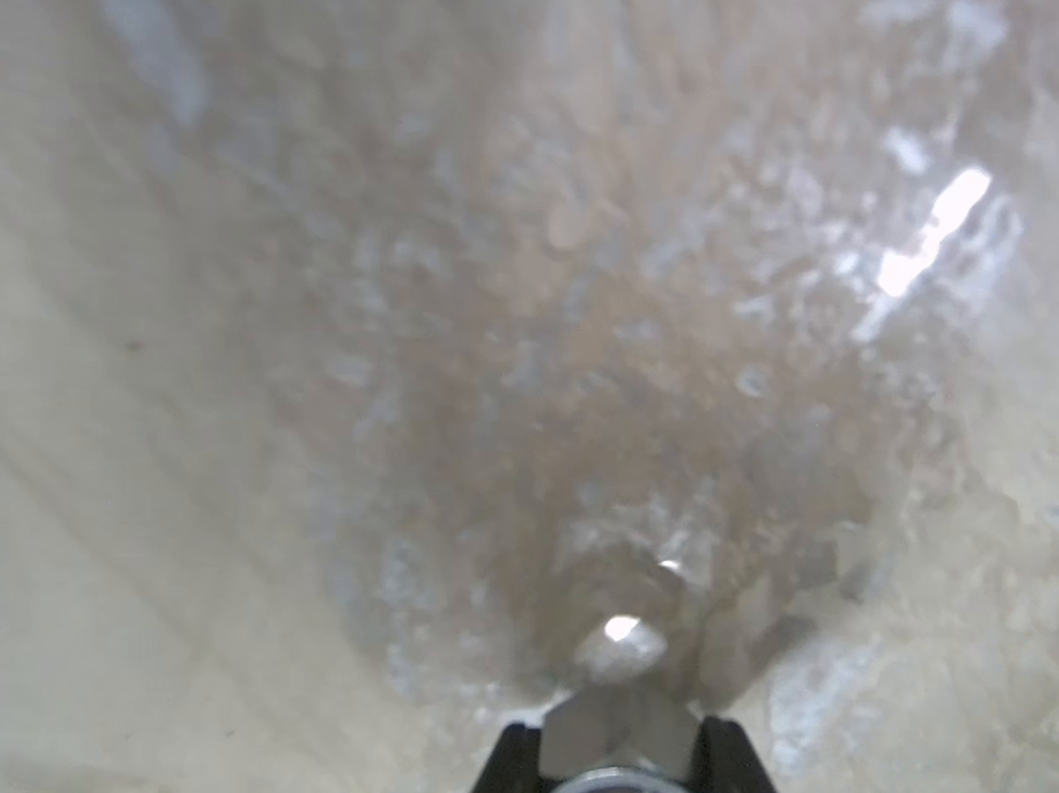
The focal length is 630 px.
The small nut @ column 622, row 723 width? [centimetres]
1.3

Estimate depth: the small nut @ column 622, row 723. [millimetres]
90

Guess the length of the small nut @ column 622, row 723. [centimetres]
2.2

